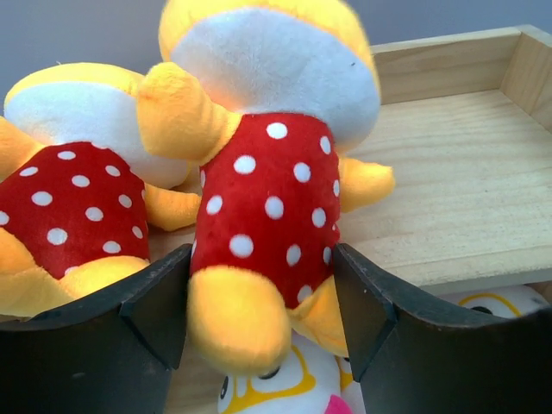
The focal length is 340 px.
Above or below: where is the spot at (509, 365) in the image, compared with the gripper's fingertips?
The spot at (509, 365) appears below the gripper's fingertips in the image.
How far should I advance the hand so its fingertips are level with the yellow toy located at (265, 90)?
0.040 m ahead.
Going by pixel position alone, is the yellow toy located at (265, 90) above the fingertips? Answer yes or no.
Yes.
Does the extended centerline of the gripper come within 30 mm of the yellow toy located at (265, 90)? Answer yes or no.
No.
